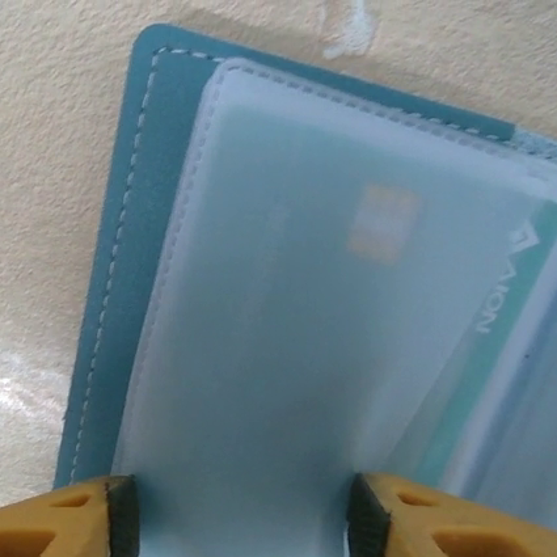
Input: Tell me the horizontal and vertical moves to align the end effector with the card holder @ 123,262. No need to be exact.
Output: 2 centimeters left, 4 centimeters up
Input: how do i move the hand so it points straight at the credit card @ 401,303, left/right and up/down
No need to be exact.
Output: 3 centimeters right, 4 centimeters up
Input: Tell me the distance from the camera to the card holder @ 123,262. No need to be exact.
Output: 9 centimeters
